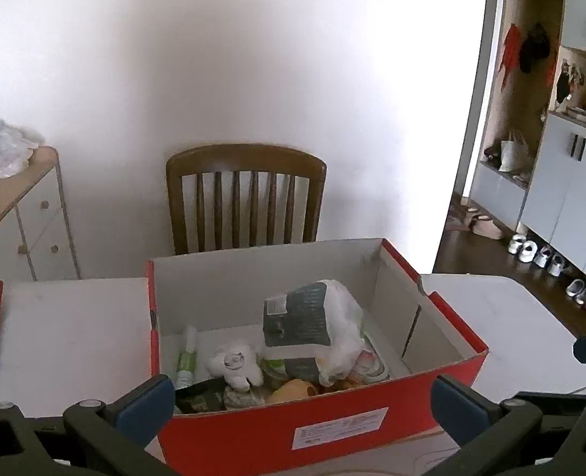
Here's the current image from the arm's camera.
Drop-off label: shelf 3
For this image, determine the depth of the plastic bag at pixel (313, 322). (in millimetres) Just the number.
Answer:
350
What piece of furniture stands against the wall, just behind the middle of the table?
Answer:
A brown wooden chair
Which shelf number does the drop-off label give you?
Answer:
The label gives shelf 3.
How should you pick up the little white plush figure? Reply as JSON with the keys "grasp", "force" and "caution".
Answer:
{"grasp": "close the fingers around its body from above", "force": "gentle", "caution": "avoid catching the items packed around it"}
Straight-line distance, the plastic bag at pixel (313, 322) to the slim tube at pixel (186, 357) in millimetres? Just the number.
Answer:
152
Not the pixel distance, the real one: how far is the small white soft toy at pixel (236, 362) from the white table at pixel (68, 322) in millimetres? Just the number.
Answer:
257
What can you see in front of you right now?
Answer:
I see an open container holding a soft toy, a plastic-wrapped package and other small items on a white table, with my gripper fingers reaching in from both sides and a wooden chair behind.
